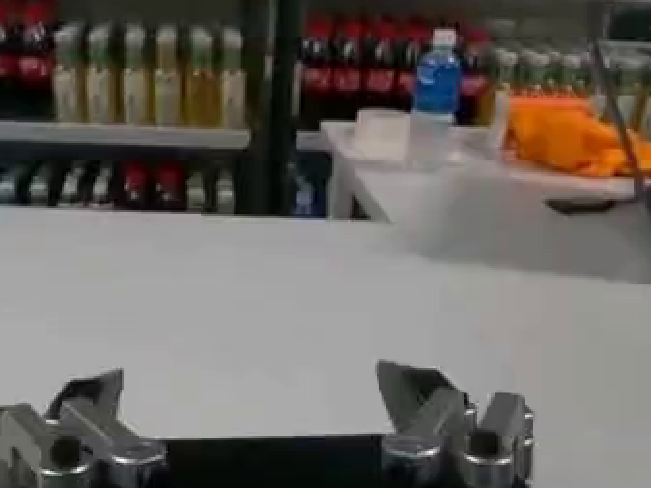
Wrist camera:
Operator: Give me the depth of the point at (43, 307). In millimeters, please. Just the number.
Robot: 495
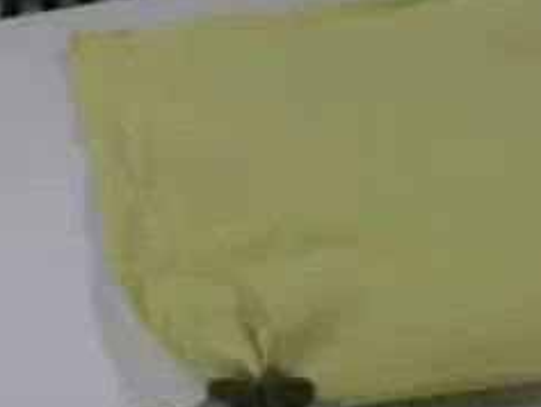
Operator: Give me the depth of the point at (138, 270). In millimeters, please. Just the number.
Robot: 311
